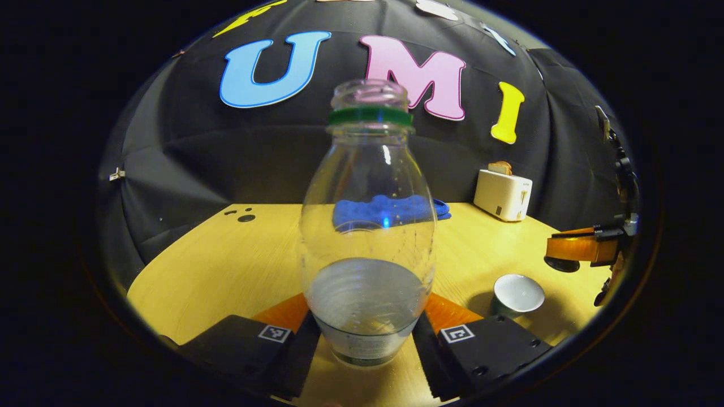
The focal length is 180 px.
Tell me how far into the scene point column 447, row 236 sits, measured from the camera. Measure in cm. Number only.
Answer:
38.3
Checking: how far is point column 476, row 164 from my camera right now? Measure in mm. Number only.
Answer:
543
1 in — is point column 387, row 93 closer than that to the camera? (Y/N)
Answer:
N
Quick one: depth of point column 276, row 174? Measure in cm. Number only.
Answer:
48.2
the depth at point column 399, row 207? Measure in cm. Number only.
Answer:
6.9
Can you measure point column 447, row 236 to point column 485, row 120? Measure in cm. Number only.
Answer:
47.8
